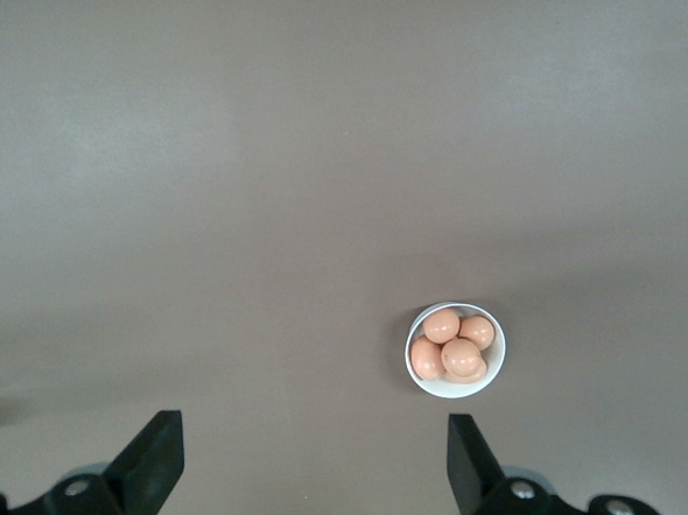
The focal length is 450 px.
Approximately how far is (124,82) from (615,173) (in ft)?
1.903

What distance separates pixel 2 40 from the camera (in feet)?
1.630

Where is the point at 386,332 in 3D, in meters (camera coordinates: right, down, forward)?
(0.053, 0.094, 0.565)

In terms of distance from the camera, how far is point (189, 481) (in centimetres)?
59.9

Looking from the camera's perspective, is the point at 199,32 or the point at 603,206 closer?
the point at 199,32

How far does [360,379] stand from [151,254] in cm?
30.1

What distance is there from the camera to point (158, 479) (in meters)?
0.130

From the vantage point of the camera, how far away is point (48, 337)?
562 mm

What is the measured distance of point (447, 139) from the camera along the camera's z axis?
1.716ft

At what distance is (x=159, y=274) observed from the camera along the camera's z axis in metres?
0.548

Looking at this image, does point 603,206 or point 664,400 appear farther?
point 664,400

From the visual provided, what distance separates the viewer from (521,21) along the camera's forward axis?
1.642 feet

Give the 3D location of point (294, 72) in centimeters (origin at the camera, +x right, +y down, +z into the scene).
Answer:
(-5.6, -20.8, 50.7)

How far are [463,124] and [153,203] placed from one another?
0.374 m

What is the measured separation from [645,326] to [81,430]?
740mm

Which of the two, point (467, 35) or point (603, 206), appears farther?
point (603, 206)

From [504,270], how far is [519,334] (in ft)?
0.285

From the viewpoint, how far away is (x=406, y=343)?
22.30 inches

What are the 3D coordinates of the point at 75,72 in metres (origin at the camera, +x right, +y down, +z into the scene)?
(-0.300, -0.207, 0.504)

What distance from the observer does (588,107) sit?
51.8cm

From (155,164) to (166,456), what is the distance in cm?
45.4
